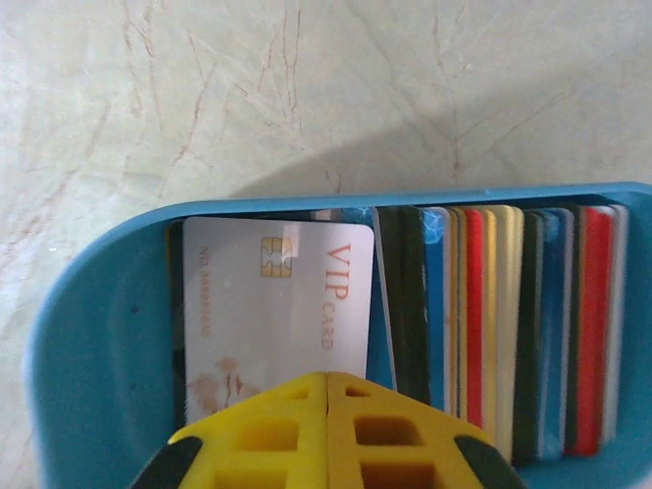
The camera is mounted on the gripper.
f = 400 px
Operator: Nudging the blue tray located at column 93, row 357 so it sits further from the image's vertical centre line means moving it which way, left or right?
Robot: Left.
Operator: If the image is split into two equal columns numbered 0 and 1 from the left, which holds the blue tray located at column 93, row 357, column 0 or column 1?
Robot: Column 0.
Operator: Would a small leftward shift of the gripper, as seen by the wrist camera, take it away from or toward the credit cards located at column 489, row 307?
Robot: Away from.
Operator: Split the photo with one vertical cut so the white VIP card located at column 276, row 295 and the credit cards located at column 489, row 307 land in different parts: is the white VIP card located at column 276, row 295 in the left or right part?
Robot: Left.
